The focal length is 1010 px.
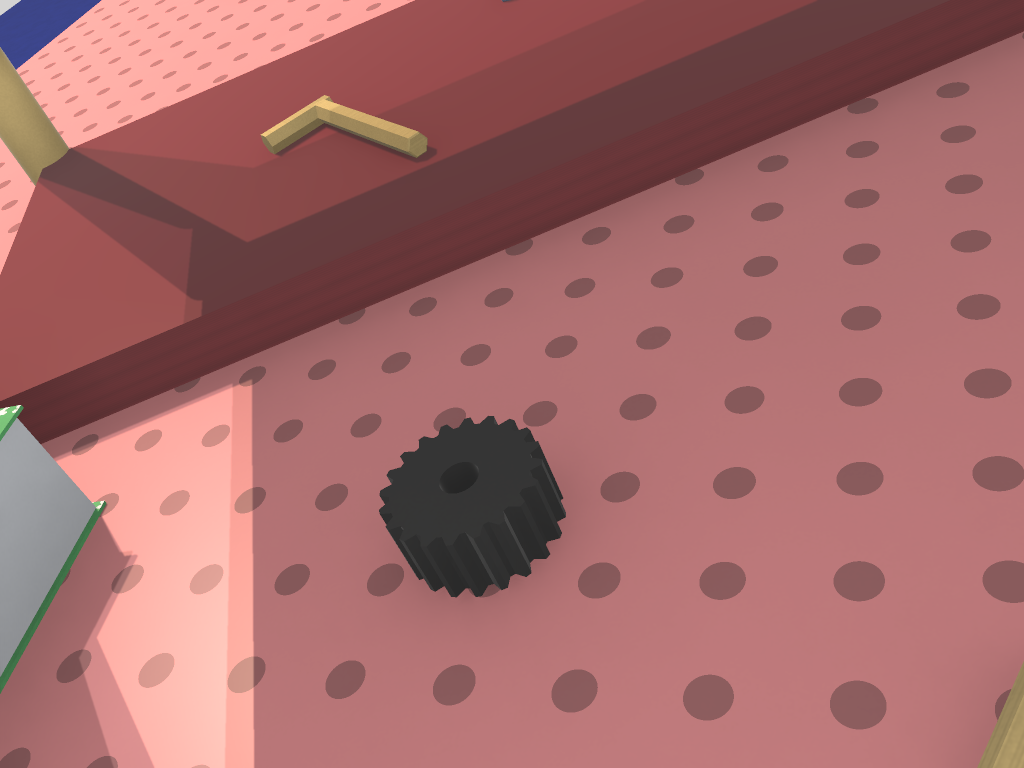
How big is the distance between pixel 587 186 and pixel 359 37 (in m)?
0.175

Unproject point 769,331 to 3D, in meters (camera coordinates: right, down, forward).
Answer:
(0.056, -0.011, 0.219)

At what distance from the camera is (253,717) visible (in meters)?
0.187

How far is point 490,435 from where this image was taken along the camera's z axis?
0.200 metres

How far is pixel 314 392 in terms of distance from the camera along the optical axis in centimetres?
25.9

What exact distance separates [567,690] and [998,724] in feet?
0.217

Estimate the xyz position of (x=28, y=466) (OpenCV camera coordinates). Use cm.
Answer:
(-11.2, 1.9, 23.3)

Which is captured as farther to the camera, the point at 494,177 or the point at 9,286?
the point at 9,286

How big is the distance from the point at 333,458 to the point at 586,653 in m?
0.088

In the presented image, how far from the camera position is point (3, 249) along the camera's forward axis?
410 mm

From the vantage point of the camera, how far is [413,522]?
18.9cm

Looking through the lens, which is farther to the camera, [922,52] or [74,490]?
[922,52]

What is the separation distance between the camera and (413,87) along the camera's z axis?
345mm

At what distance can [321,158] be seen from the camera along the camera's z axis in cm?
32.6

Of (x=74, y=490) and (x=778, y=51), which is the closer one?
(x=74, y=490)

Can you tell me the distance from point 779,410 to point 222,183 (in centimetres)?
21.6

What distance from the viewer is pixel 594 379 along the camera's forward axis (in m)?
0.226
